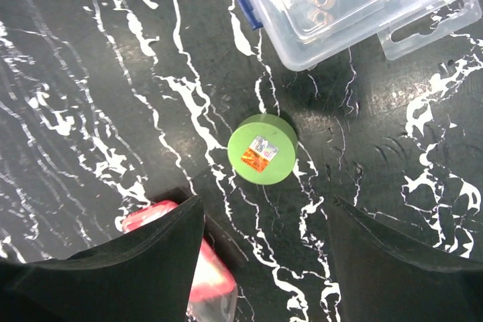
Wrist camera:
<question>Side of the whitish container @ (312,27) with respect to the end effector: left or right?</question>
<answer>I'd say right.</answer>
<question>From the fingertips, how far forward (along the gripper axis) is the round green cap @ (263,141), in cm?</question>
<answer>About 5.9 centimeters along the axis.</answer>
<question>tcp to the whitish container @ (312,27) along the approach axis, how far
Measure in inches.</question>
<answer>Looks like 2.3 inches.</answer>
